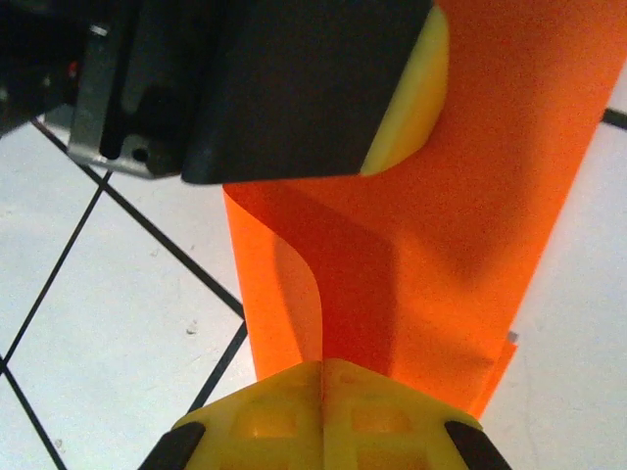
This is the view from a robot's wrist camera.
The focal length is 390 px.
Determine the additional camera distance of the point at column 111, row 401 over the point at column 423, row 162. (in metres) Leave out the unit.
0.038
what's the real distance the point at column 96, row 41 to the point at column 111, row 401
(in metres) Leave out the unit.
0.137
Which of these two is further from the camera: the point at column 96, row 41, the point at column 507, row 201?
point at column 507, row 201
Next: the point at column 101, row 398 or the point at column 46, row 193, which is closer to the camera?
point at column 101, row 398
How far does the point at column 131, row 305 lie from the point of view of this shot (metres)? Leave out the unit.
0.153
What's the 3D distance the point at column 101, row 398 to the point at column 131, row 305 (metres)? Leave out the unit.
0.039
